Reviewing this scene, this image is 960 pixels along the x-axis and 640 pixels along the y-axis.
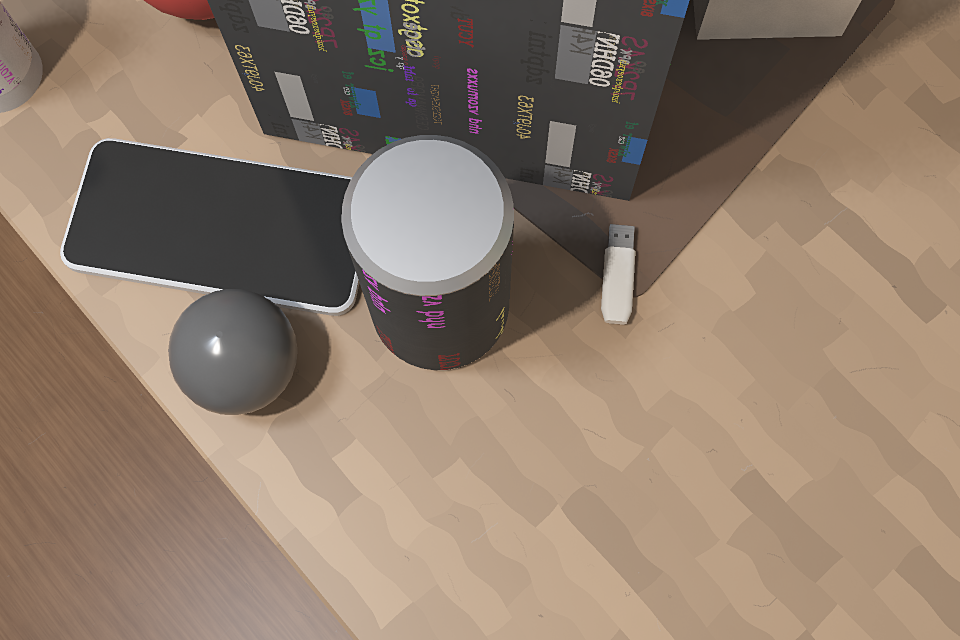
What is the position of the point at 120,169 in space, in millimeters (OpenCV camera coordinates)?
(-177, -74, 565)

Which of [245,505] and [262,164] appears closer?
[245,505]

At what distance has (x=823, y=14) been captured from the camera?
1.865 feet

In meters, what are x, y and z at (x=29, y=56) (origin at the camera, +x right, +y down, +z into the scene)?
(-0.225, -0.131, 0.573)

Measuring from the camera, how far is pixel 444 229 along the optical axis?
0.433 metres

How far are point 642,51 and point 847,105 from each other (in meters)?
0.196

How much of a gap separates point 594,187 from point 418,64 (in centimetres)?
12.2

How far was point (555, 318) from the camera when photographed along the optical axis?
550 millimetres

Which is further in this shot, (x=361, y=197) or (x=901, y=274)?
(x=901, y=274)

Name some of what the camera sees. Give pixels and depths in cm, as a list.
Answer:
- ball [232, 352]: 48.9 cm
- phone [212, 226]: 55.6 cm

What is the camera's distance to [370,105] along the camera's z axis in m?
0.520

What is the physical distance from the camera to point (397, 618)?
0.510 metres

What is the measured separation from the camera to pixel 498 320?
0.512 metres

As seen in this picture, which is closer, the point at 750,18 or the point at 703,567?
the point at 703,567

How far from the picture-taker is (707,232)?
0.562 m

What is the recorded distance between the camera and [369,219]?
43.4 centimetres

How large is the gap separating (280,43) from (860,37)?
0.985 ft

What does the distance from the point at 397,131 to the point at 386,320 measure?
106 mm
